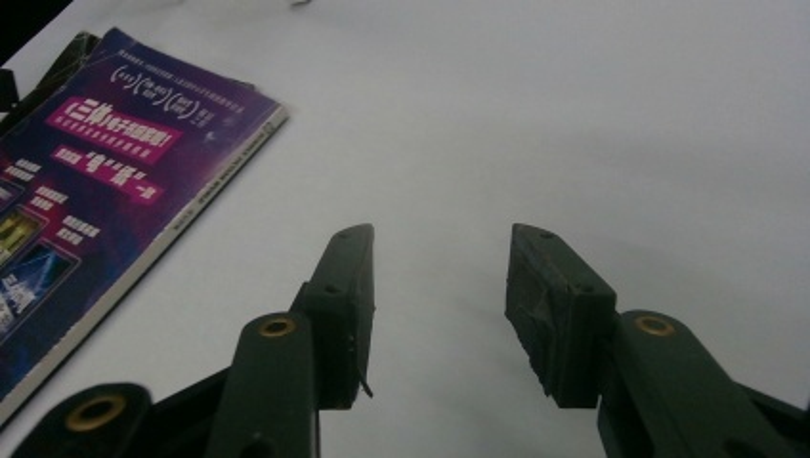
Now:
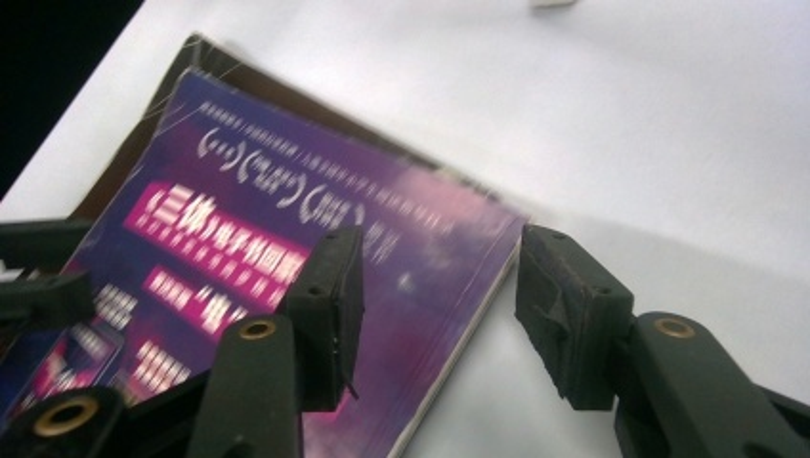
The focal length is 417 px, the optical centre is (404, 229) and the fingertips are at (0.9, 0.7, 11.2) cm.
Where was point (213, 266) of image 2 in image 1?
[102, 139]
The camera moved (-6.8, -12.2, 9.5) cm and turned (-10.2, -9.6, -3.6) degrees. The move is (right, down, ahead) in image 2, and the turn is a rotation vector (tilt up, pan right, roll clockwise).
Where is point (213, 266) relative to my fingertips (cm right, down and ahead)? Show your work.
In image 1: (102, 139)
Lens distortion: small
Corrected for the turn = (102, 139) rotated by (10.2, 9.6, 3.6) degrees = (192, 54)
Disparity in y = 54 − 266 = -212 px
Pixels from centre = 54 − 229 = -175 px
Depth = (focal length × move down − pixels from centre × move ahead) ÷ disparity = (417 × (-12.2) − (-175) × 9.5) ÷ (-212) = (-5087.4 − (-1662.5)) ÷ (-212) = -3424.9 ÷ (-212) = 16.2 cm
Right of the camera = (x − centre x) × depth ÷ focal length = (213 − 404) × 16.2 ÷ 417 = -7.4 cm
Down from the camera = (y − centre y) × depth ÷ focal length = (266 − 229) × 16.2 ÷ 417 = 1.4 cm
Offset = (right, down, depth) − fingertips = (-7.4, 1.4, 16.2) − (0.9, 0.7, 11.2) = (-8.3, 0.7, 5.0) cm
If I closed now, would that point be between the fingertips? no
